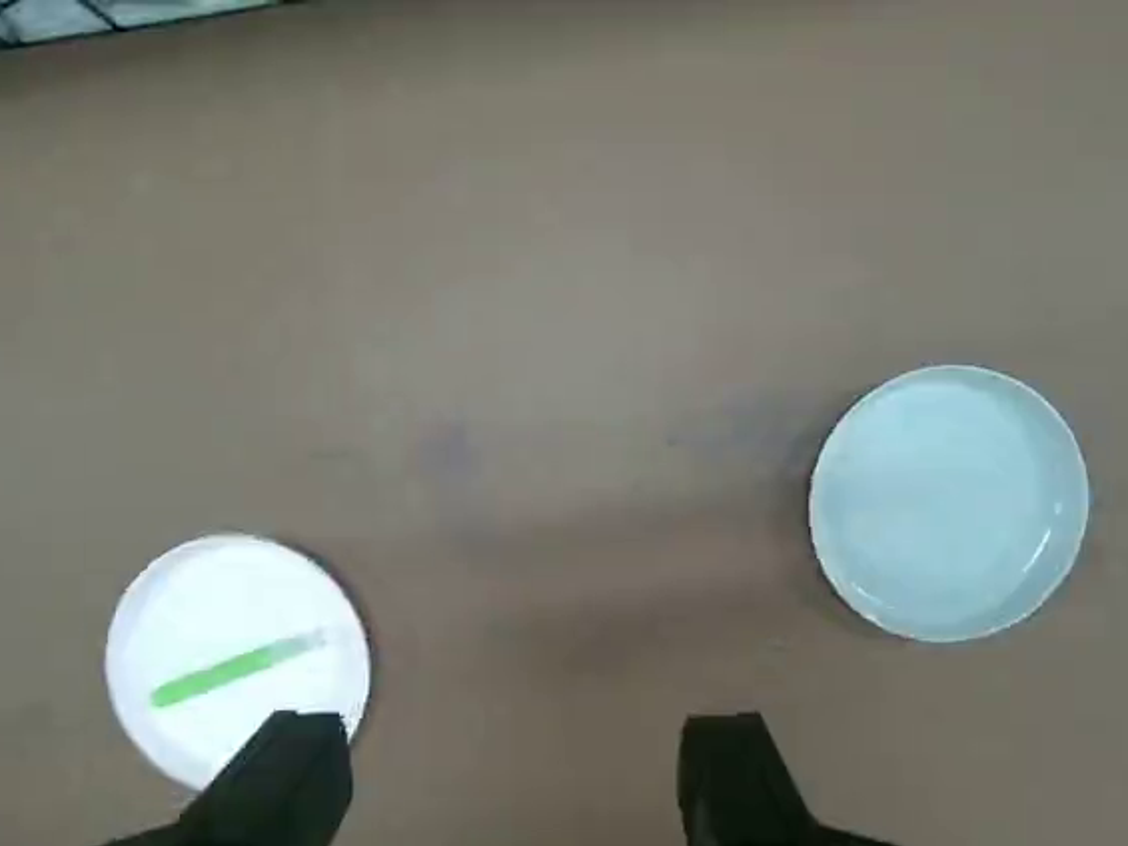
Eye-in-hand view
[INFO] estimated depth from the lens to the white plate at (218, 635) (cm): 54.1
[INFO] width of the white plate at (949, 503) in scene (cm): 18.4
